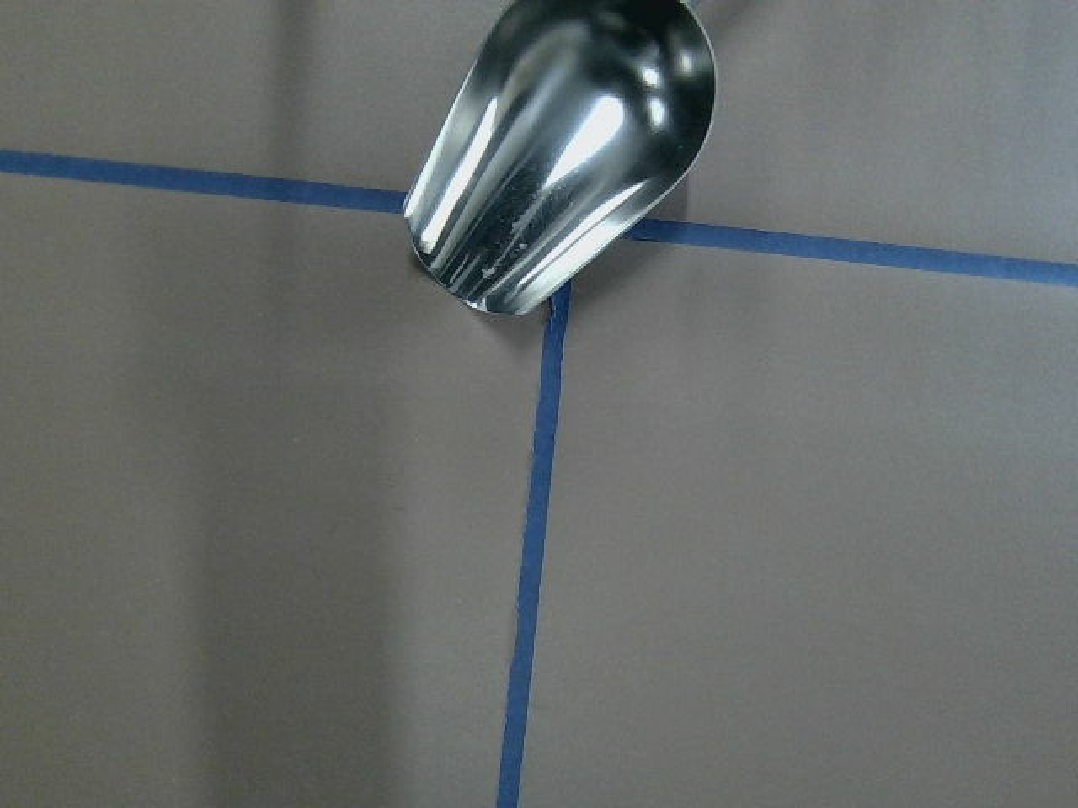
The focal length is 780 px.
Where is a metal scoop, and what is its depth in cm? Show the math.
Pixel: (563, 152)
Endpoints: (459, 92), (663, 199)
Span in pixels = √((663 − 459)² + (199 − 92)²) = 230 px
Physical span ≈ 9.7 cm
Depth = focal length × physical span / span in pixels = 780 × 9.7 / 230 = 32.9 cm
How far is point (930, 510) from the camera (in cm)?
36.9
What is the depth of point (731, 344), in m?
0.361
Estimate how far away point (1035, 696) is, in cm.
37.7
